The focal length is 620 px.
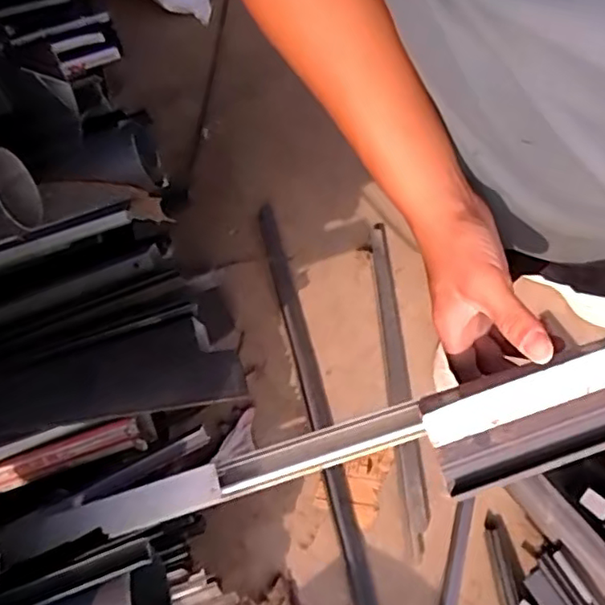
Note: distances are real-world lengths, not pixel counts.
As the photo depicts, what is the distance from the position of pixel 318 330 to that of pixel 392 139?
1.03 meters

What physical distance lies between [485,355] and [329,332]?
3.164ft

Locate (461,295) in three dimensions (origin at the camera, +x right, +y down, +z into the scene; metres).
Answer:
(0.110, -0.005, 0.423)

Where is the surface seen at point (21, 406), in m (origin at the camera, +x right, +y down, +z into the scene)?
(-0.439, 0.159, 1.049)

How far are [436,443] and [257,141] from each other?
130.8 centimetres

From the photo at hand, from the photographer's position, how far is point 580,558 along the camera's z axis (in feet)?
3.67

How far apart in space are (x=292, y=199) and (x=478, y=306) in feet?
3.81

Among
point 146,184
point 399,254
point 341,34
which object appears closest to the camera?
point 341,34

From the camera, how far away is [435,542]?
1306mm

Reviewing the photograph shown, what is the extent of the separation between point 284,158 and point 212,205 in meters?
0.22

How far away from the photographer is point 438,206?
0.42 m

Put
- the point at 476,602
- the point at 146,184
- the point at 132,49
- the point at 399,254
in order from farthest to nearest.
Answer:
the point at 132,49, the point at 399,254, the point at 476,602, the point at 146,184

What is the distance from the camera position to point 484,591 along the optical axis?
128.4 cm

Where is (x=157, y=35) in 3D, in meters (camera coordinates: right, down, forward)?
(-0.402, -0.744, 1.710)

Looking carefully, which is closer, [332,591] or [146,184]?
[146,184]

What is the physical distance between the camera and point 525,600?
1.17m

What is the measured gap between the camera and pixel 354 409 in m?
1.38

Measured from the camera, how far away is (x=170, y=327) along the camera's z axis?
1137 millimetres

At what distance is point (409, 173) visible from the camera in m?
0.43

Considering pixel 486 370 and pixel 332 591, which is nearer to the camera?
pixel 486 370

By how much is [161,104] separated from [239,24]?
340 millimetres

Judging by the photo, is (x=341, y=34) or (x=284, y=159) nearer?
(x=341, y=34)

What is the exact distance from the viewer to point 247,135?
1618 millimetres
